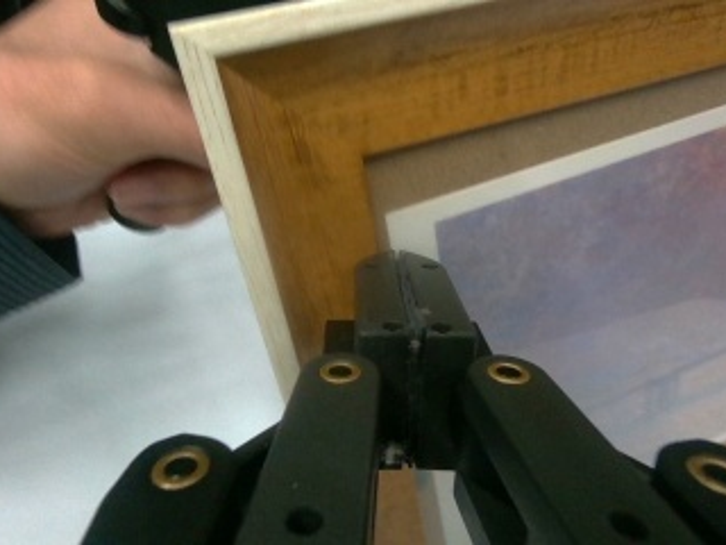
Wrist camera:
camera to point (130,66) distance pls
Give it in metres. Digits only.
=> 0.125
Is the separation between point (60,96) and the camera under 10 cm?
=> No.
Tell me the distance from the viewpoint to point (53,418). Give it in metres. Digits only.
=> 0.227
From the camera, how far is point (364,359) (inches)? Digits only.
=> 2.8
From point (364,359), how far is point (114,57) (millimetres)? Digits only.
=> 109
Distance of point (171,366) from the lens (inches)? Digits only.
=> 9.6
